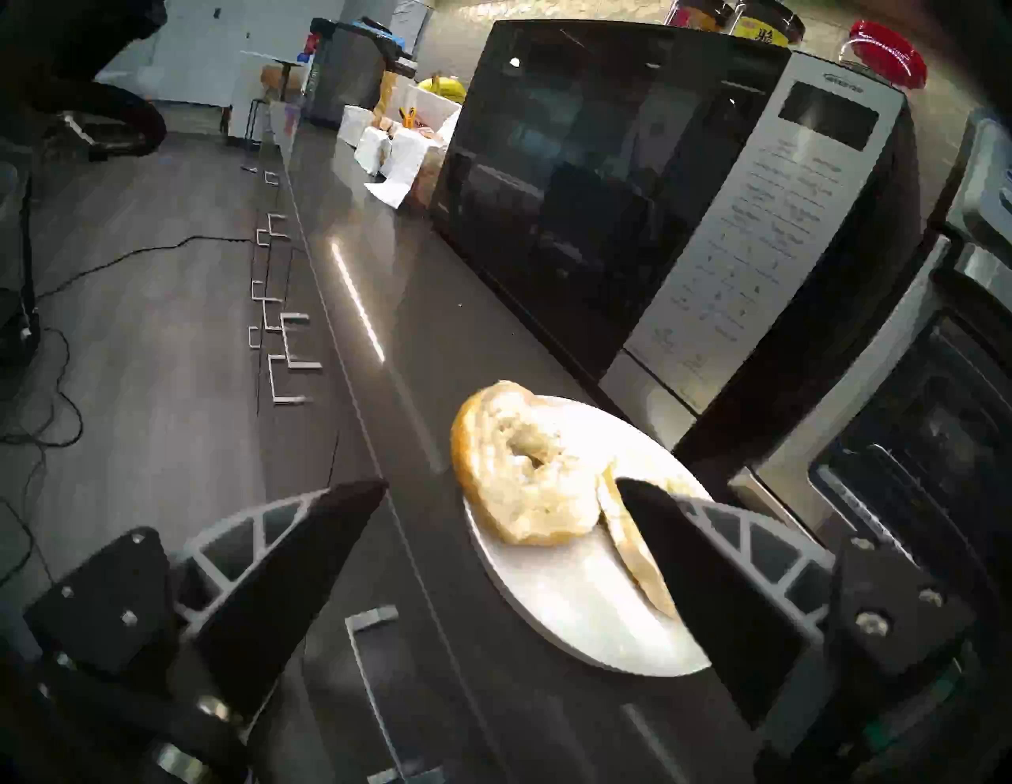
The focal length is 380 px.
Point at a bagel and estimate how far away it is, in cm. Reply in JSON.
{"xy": [528, 488], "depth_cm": 18.5}
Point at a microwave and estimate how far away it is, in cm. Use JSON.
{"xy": [690, 208], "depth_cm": 26.4}
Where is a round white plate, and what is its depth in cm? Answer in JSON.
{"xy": [574, 592], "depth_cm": 17.0}
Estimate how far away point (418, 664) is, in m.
0.16
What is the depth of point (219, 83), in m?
3.40
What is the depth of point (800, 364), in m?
0.22
